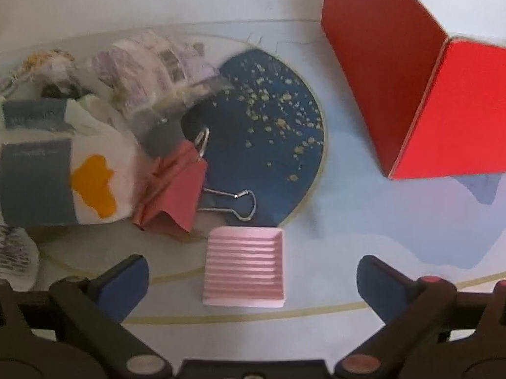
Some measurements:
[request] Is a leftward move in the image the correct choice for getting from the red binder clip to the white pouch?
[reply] yes
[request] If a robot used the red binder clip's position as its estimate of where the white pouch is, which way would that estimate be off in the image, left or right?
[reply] right
